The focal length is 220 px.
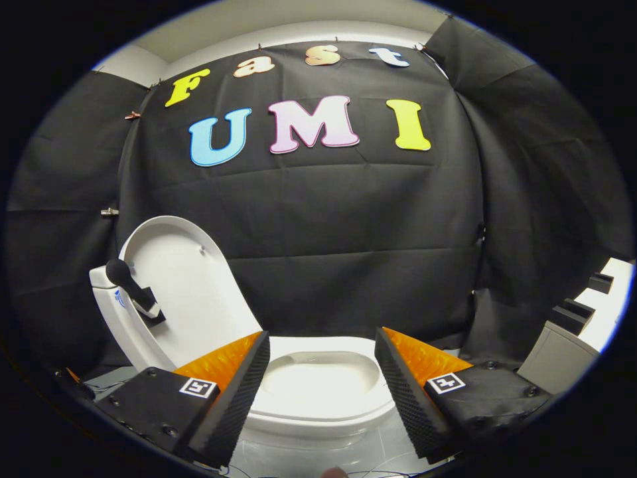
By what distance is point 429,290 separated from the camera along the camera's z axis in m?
0.800

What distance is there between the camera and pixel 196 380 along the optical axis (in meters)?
0.068

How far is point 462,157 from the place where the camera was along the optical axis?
754 mm

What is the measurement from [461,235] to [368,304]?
0.517m

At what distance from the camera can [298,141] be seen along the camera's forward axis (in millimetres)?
793

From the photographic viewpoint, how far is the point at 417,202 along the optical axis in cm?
78.3

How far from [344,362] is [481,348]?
0.718 metres

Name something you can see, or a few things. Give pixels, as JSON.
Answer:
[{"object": "pale ceiling strip", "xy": [290, 20]}]

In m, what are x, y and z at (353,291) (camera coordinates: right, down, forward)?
(0.135, 0.231, 0.815)

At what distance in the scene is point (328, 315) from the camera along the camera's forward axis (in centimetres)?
82.5

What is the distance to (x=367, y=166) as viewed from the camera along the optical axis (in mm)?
785

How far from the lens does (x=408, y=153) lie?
2.531 feet

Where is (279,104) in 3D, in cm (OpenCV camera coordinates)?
(-17.5, -69.0, 78.3)

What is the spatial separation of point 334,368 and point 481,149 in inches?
45.35

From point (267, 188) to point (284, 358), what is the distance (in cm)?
67.3
